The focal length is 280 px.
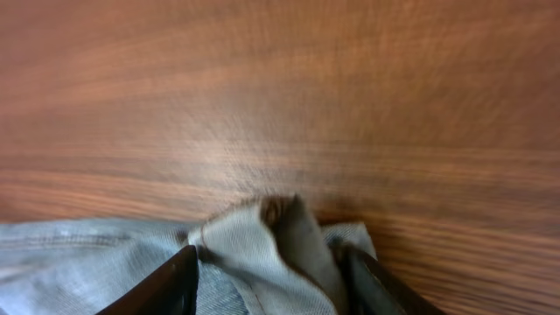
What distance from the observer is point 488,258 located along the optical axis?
0.291ft

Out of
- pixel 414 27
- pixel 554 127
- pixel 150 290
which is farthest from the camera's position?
pixel 414 27

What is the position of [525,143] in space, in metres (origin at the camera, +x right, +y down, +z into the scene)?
(0.078, -0.004, 0.088)

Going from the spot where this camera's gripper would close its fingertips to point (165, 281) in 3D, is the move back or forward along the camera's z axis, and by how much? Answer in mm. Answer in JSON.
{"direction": "back", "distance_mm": 27}

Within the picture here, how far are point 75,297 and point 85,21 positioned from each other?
19.9 centimetres

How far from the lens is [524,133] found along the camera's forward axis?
8.9 centimetres

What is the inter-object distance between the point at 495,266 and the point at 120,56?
0.747 ft

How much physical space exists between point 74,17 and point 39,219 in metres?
0.160

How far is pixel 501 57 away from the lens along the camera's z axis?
3.70 inches

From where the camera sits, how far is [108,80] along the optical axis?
194 millimetres

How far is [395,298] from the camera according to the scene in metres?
0.061

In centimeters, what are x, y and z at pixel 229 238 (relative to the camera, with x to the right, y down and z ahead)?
(-1.7, 2.9, 10.2)

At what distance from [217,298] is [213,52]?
123 millimetres

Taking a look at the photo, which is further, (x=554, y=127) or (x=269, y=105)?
(x=269, y=105)

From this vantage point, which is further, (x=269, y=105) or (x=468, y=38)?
(x=269, y=105)

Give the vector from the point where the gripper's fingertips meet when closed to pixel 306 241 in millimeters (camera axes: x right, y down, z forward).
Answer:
(11, -5, 5)

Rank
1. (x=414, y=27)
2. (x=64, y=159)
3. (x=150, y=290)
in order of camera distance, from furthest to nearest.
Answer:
1. (x=64, y=159)
2. (x=414, y=27)
3. (x=150, y=290)

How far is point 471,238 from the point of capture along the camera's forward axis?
9.1cm

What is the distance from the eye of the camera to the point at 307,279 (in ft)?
0.310

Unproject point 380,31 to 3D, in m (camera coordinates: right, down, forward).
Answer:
(0.041, -0.050, 0.114)

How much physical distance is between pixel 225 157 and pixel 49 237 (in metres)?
0.158

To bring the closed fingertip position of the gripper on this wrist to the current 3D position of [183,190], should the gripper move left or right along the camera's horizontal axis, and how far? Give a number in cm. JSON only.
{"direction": "left", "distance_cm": 5.0}

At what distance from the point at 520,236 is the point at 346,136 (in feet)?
0.208

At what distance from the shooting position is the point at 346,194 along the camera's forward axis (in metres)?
0.111

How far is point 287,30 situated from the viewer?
0.134 meters

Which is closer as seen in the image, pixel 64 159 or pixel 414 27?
pixel 414 27

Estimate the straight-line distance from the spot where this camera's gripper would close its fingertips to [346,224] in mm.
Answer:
30
